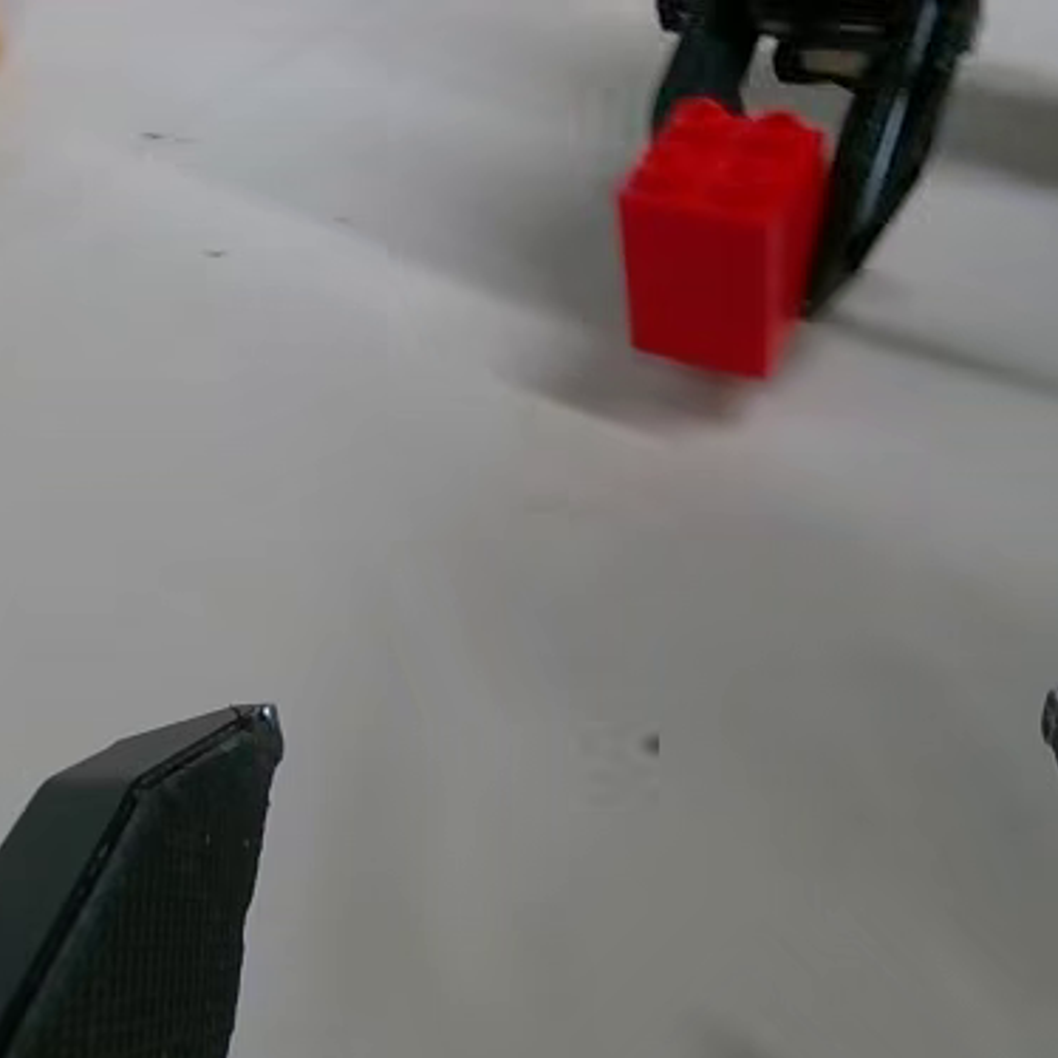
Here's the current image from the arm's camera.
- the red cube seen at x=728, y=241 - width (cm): 3.9
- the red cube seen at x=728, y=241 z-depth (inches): 8.0
